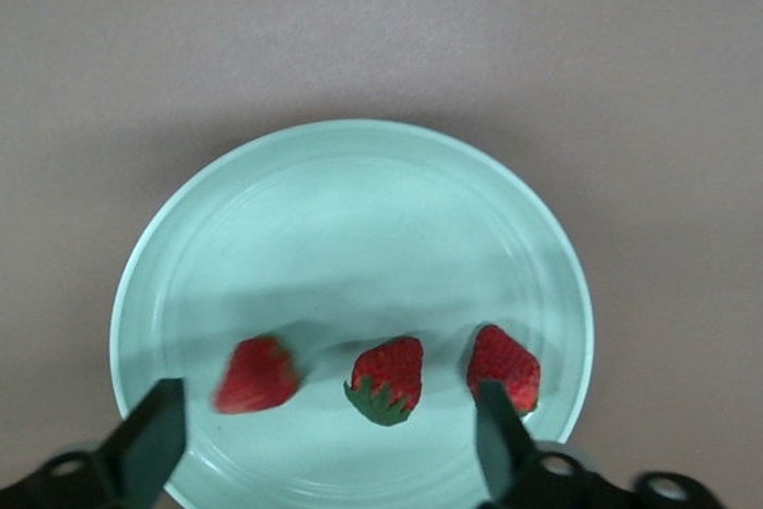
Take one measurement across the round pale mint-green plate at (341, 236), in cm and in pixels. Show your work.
Actual size: about 19.4 cm
Edges: (113, 317), (591, 317)
Size in pixels = 591 - 113 = 478 px
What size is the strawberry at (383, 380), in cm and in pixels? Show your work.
Actual size: about 3.2 cm
Edges: (381, 424), (385, 344)
Size in pixels = sqrt((385 - 381)^2 + (424 - 344)^2) = 80 px
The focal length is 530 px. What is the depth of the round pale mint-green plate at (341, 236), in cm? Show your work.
Depth = focal length * actual size / size in pixels = 530 * 19.4 / 478 = 21.5 cm
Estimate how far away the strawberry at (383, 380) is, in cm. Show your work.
Depth = focal length * actual size / size in pixels = 530 * 3.2 / 80 = 21.2 cm
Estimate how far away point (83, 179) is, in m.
0.224
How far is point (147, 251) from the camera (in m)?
0.207
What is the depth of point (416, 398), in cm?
21.8
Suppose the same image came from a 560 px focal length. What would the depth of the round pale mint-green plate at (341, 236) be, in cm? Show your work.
Depth = focal length * actual size / size in pixels = 560 * 19.4 / 478 = 22.7 cm
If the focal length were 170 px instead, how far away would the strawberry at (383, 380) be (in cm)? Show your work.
Depth = focal length * actual size / size in pixels = 170 * 3.2 / 80 = 6.8 cm
